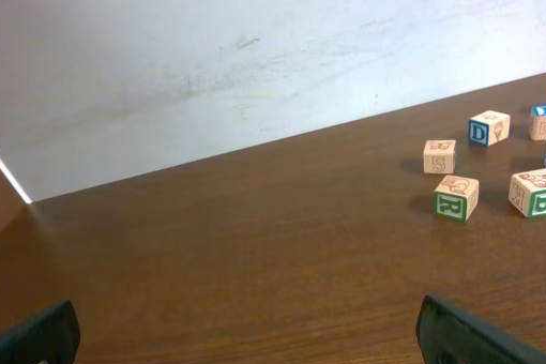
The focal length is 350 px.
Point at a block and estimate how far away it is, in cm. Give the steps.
Position in the image: (539, 188)
Endpoints: (536, 171), (542, 215)
Apparent span = √((542 - 536)² + (215 - 171)²) = 44 px
True span ≈ 4.0 cm
Depth = focal length · true span / apparent span = 350 · 4.0 / 44 = 31.8 cm
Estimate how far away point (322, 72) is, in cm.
56.4
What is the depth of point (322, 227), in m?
0.379
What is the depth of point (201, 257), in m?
0.395
